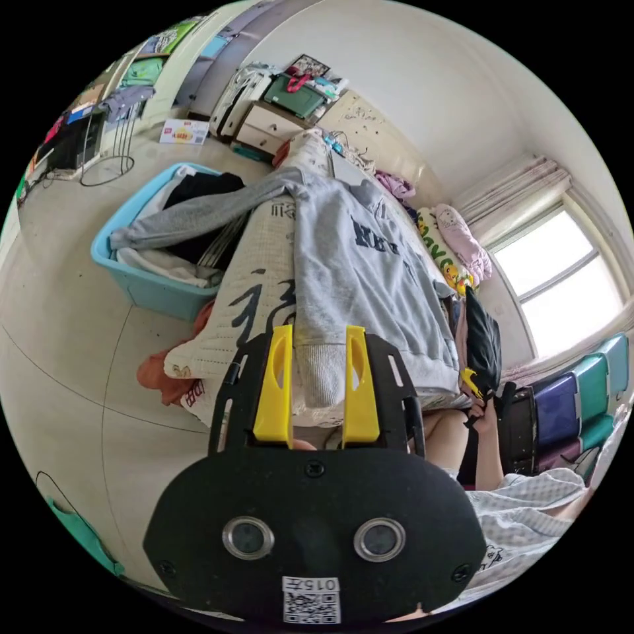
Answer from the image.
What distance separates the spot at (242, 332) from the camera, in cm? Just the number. 18.3
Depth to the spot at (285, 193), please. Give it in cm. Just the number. 35.1
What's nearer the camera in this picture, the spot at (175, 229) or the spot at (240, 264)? spot at (240, 264)
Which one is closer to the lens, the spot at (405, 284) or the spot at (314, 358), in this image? spot at (314, 358)
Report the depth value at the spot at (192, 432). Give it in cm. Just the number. 42.0
